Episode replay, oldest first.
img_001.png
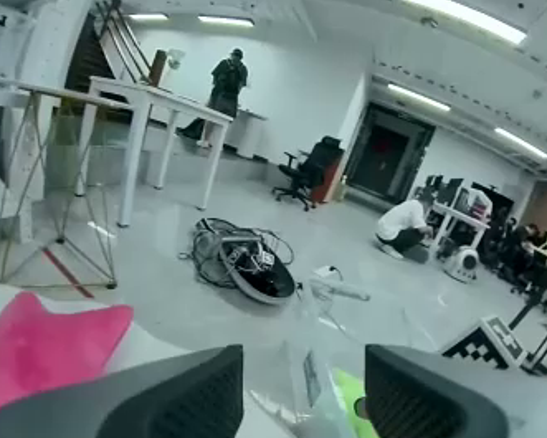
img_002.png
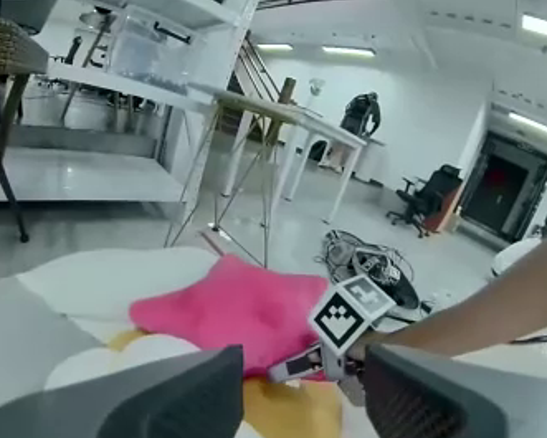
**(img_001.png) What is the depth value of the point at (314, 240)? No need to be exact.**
2.3 m

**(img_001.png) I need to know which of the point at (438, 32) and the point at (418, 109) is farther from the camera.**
The point at (418, 109)

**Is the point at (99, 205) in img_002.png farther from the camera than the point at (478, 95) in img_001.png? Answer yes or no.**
No

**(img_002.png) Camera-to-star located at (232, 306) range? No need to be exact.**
0.4 m

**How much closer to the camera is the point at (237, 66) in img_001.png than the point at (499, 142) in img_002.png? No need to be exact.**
1.0 m

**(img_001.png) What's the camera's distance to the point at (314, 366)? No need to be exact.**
0.6 m

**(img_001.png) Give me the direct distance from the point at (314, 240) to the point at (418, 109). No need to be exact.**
5.2 m

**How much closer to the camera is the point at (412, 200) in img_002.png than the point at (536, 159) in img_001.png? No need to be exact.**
0.7 m

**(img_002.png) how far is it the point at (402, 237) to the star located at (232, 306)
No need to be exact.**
2.8 m

